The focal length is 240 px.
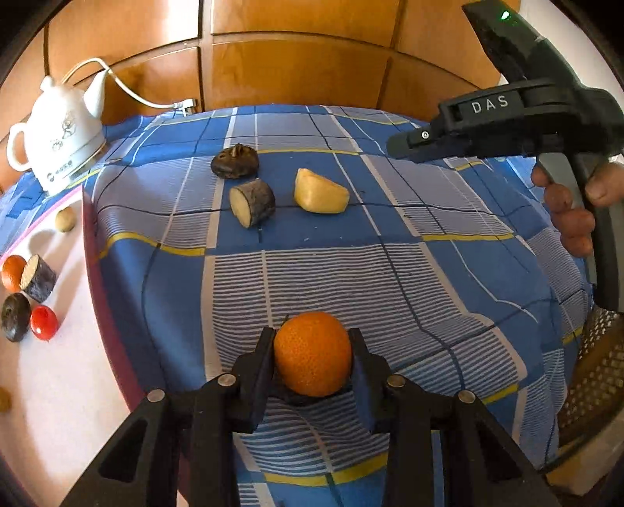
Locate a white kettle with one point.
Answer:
[59, 137]

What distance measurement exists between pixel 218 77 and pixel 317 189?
38.9 centimetres

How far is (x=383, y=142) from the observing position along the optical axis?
1.052 feet

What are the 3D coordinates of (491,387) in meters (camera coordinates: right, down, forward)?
(0.104, 0.066, 0.096)

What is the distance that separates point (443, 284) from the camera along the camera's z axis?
16.9cm

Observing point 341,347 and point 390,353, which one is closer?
point 341,347

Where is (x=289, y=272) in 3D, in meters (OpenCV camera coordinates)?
(-0.014, 0.000, 0.160)

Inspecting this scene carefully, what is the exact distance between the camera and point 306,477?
0.078 m

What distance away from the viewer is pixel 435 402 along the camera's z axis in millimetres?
67

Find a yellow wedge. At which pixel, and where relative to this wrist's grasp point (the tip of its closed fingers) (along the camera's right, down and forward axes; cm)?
(320, 191), offset (0.9, -9.9, 5.4)

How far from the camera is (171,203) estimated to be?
0.189 meters

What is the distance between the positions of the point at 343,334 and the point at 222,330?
0.229 feet

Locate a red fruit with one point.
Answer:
(44,322)

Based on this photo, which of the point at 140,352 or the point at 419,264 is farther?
the point at 419,264

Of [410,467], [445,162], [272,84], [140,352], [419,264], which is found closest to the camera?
[410,467]

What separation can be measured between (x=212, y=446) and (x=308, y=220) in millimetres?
173

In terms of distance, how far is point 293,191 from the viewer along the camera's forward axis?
21.7cm

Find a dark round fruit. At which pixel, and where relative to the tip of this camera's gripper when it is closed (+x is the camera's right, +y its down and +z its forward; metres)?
(235, 161), offset (-0.071, -0.140, 0.074)

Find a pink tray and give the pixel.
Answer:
[59,374]

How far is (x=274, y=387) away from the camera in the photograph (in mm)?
110

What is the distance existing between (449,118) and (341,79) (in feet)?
1.452

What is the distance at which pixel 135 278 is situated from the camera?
0.373ft
